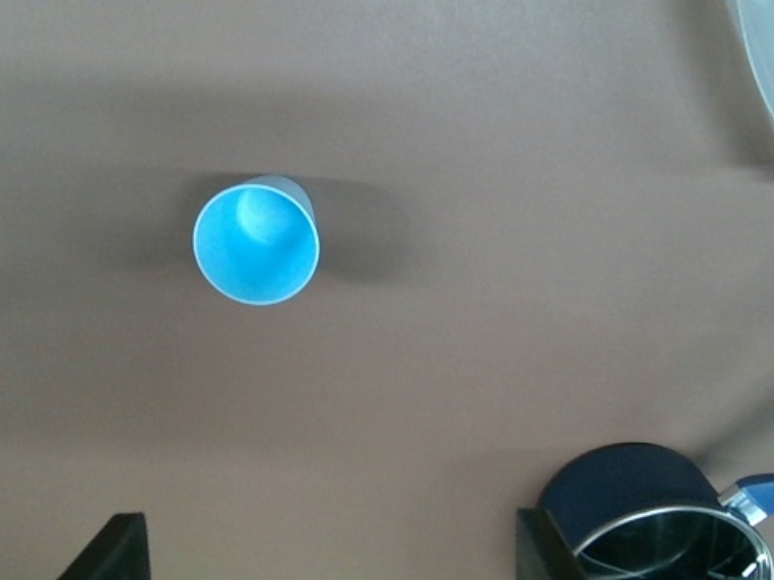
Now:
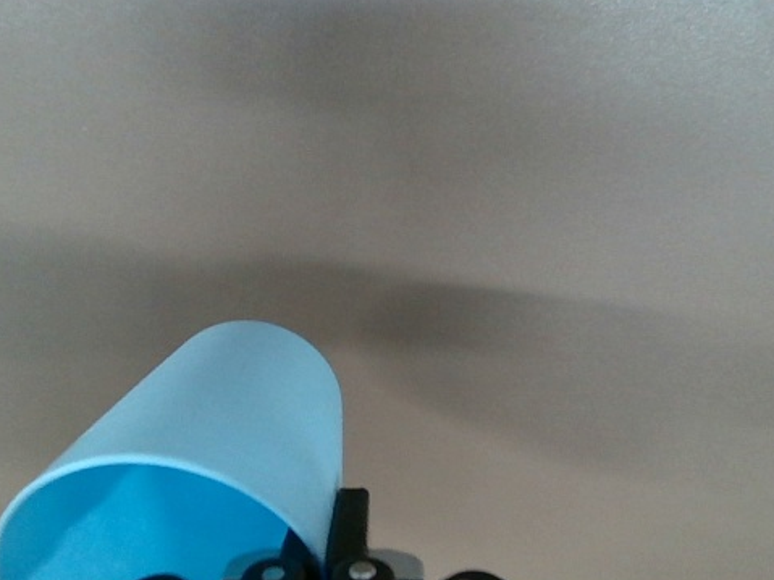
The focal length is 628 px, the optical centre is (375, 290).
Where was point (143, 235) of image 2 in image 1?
[128, 136]
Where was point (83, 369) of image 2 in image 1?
[81, 235]
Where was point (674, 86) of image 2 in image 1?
[415, 40]
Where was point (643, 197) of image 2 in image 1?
[408, 98]
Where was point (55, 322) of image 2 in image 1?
[63, 202]
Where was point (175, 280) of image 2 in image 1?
[148, 165]
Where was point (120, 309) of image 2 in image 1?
[110, 188]
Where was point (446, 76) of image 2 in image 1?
[304, 37]
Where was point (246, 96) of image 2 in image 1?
[194, 49]
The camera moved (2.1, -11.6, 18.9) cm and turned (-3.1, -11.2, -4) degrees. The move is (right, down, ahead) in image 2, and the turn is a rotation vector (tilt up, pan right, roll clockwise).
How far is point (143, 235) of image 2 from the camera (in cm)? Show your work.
Same point in image 1: (128, 136)
Lens distortion: small
Without the rotation = (128, 136) rotated by (3.1, 11.2, 4) degrees = (270, 97)
Shift in y = 97 − 235 = -138 px
Pixels from centre = 97 − 290 = -193 px
Depth = (focal length × move down − pixels from centre × move ahead) ÷ shift = (628 × (-11.6) − (-193) × 18.9) ÷ (-138) = (-7284.8 − (-3647.7)) ÷ (-138) = -3637.1 ÷ (-138) = 26.4 cm
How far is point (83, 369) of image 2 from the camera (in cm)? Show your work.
Same point in image 1: (81, 235)
Lens distortion: small
Without the rotation = (81, 235) rotated by (3.1, 11.2, 4) degrees = (224, 190)
Shift in y = 190 − 369 = -179 px
Pixels from centre = 190 − 290 = -100 px
Depth = (focal length × move down − pixels from centre × move ahead) ÷ shift = (628 × (-11.6) − (-100) × 18.9) ÷ (-179) = (-7284.8 − (-1890)) ÷ (-179) = -5394.8 ÷ (-179) = 30.1 cm
